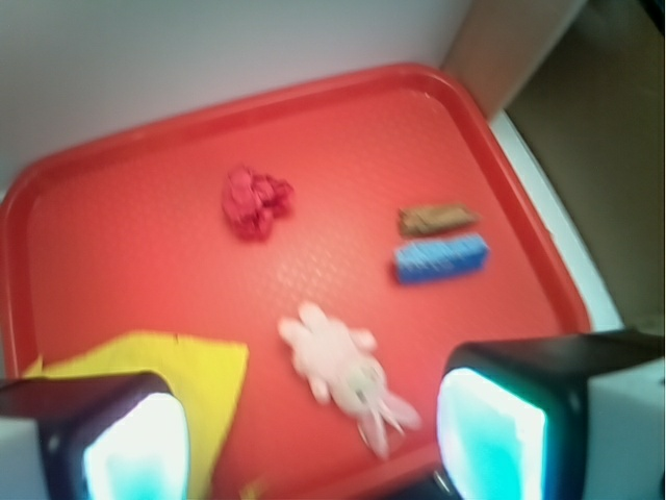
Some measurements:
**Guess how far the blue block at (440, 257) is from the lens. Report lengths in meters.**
about 0.267 meters

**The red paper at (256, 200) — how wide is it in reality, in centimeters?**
about 5.2 centimeters

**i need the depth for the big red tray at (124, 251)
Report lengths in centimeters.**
about 27.7 centimeters

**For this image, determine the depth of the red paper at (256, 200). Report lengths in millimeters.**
about 274 millimeters

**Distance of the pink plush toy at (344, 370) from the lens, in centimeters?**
about 24.1 centimeters

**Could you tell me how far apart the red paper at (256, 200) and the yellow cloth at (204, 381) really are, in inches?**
about 5.6 inches

